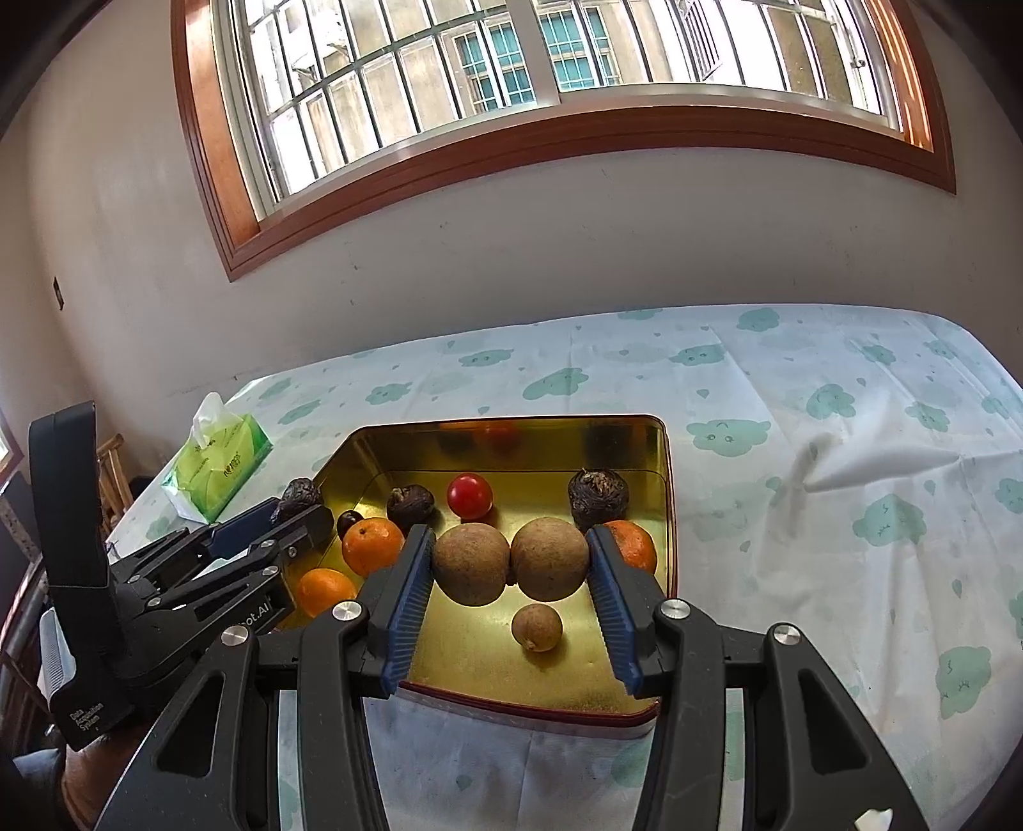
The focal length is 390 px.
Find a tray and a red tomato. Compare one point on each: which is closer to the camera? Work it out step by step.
Tray: pixel (470, 659), depth ~ 18.2 cm
Red tomato: pixel (470, 497), depth ~ 25.0 cm
Depths: 18.2 < 25.0
Answer: tray
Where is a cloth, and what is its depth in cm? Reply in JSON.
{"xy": [847, 451], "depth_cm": 21.2}
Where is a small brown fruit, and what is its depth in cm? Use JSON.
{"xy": [534, 624], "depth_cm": 16.9}
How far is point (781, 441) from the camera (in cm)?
23.3
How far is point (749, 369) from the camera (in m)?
0.325
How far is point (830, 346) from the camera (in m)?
0.322
